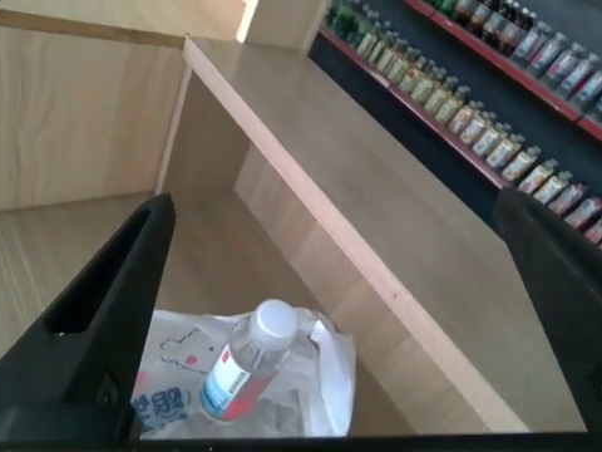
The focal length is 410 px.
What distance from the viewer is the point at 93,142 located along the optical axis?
0.49 metres

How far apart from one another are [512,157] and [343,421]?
6.420ft

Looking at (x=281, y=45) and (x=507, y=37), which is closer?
(x=281, y=45)

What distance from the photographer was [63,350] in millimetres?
70

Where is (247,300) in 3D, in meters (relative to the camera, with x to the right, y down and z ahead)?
(-0.070, 0.099, 0.539)

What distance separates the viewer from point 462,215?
38.6 cm

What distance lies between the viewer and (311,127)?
389 millimetres

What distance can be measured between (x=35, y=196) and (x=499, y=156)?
1.96 meters

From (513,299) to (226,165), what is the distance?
1.504 ft

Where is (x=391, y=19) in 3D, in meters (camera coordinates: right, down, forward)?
(0.533, -1.211, 2.403)

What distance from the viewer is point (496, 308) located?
302mm

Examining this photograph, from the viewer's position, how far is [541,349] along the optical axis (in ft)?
0.95

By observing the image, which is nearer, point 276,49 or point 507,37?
point 276,49

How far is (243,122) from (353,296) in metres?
0.28

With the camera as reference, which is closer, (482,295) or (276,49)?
(482,295)

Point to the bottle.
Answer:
[246,368]

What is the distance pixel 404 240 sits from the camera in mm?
316

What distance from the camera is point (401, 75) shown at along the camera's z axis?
86.61 inches
